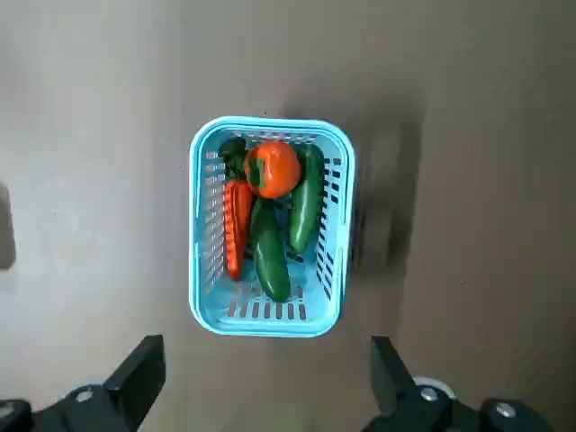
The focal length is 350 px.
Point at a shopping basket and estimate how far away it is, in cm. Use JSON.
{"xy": [261, 326], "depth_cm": 44.9}
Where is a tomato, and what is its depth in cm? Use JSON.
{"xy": [271, 168], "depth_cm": 48.7}
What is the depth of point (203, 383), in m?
0.631
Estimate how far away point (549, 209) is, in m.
0.594
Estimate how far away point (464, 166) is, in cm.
57.7
